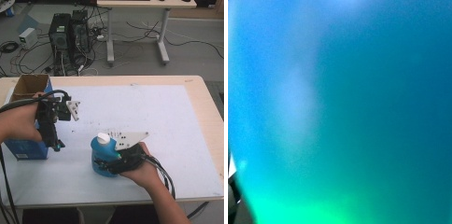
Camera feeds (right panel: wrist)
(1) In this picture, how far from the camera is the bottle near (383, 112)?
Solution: The bottle near (383, 112) appears at a camera distance of 4.5 cm.
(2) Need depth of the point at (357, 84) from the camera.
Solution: In camera coordinates, the point at (357, 84) has a depth of 4.5 cm.
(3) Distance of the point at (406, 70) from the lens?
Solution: In this image, the depth of the point at (406, 70) is roughly 4.3 cm.
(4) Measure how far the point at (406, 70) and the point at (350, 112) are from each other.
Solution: The vector from the point at (406, 70) to the point at (350, 112) has a length of 1.5 cm.
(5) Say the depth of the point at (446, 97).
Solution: In camera coordinates, the point at (446, 97) has a depth of 4.2 cm.
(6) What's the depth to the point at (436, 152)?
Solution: In camera coordinates, the point at (436, 152) has a depth of 4.4 cm.
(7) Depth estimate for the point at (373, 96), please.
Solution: Along the camera's viewing axis, the point at (373, 96) is 4.5 cm out.
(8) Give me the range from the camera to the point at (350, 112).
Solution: The depth at the point at (350, 112) is 4.7 cm.
